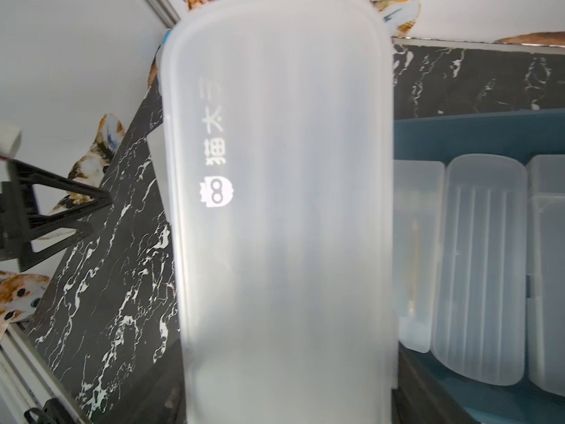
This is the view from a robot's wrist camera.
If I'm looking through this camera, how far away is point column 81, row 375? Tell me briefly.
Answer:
From where the picture was taken, point column 81, row 375 is about 0.411 metres away.
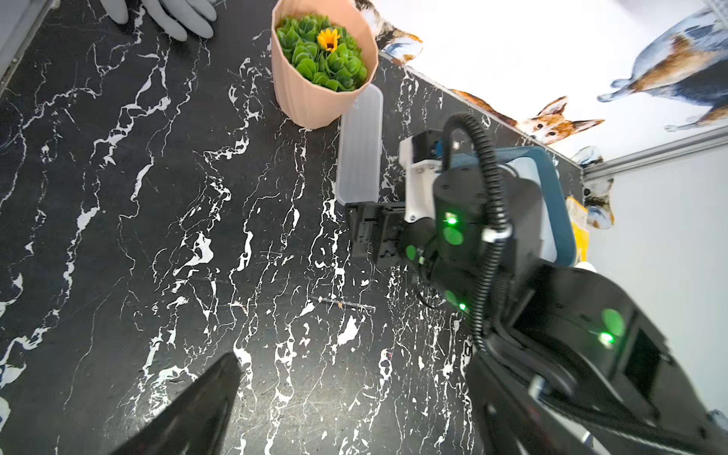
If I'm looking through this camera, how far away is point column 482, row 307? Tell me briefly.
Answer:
From where the picture was taken, point column 482, row 307 is about 0.175 metres away.
